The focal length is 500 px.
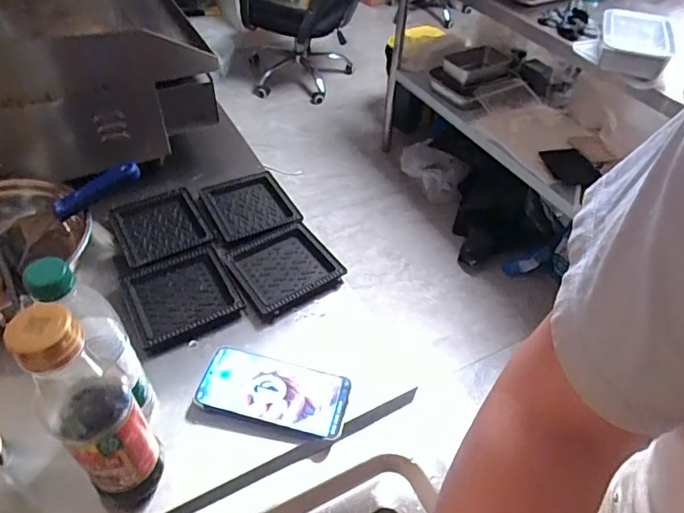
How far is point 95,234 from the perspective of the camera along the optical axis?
29.90 inches

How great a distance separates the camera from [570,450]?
0.294 metres

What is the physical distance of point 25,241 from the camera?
0.732 m

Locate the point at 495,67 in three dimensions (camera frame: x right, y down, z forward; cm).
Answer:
(70.0, -86.1, 226.2)

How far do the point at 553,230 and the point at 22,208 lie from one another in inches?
76.01

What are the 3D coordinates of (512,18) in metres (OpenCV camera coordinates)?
(0.560, -0.781, 1.629)

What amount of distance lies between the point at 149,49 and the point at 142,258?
326mm

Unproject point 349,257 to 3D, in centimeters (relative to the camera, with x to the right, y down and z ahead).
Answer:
(3.5, 0.5, 214.5)

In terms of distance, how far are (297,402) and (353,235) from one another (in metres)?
1.699

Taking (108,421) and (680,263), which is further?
(108,421)

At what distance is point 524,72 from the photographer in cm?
224.6

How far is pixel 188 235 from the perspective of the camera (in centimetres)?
76.5

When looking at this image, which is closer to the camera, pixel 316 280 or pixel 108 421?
pixel 108 421

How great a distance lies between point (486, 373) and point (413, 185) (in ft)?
3.260

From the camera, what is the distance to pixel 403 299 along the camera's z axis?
1974 millimetres

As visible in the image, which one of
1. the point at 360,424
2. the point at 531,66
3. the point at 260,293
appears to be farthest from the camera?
the point at 531,66

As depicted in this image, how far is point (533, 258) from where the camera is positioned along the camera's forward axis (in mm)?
2047

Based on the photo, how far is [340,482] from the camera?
1.743ft

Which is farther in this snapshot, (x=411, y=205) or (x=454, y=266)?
(x=411, y=205)

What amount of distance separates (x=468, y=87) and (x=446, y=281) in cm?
84.9

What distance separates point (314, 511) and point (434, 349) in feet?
4.661

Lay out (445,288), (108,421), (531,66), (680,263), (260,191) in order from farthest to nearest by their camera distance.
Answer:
(531,66)
(445,288)
(260,191)
(108,421)
(680,263)

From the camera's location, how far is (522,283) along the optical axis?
6.593 ft
